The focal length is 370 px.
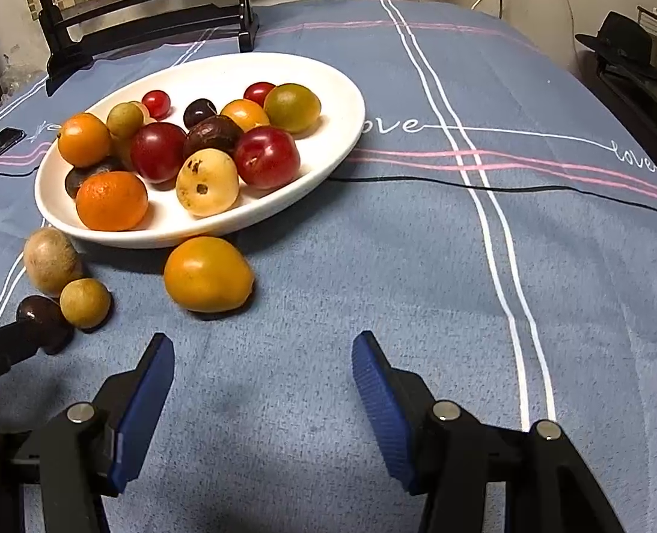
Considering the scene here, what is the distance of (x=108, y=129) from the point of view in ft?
0.667

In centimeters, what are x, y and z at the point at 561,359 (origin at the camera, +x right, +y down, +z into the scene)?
(11.4, 4.5, 14.8)

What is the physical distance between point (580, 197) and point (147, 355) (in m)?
0.264

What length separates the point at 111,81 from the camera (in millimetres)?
385

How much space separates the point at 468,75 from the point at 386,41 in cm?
12.8

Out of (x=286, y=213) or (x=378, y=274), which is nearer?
(x=378, y=274)

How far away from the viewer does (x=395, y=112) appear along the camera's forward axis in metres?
0.283

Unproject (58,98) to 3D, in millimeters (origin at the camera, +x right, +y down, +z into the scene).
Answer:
(-386, -248, 392)

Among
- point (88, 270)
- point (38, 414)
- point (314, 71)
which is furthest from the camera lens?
point (314, 71)

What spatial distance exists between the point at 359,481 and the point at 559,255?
0.528 feet

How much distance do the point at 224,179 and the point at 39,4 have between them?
1428 mm

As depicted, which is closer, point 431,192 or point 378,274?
point 378,274

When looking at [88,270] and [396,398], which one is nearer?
[396,398]

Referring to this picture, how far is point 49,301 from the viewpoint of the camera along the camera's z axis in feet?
0.500

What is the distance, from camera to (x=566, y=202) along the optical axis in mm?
207

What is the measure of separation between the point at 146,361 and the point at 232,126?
0.537 feet

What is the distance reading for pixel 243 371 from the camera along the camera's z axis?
0.154 metres

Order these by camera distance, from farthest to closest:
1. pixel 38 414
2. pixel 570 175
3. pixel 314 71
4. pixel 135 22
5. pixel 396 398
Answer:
pixel 135 22 → pixel 314 71 → pixel 570 175 → pixel 38 414 → pixel 396 398

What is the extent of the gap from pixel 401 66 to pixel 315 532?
0.388 meters

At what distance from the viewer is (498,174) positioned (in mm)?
226

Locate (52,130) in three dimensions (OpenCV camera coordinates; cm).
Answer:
(-29.2, -14.7, 29.6)

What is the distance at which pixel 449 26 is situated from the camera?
433 millimetres

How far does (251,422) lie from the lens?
0.455 feet
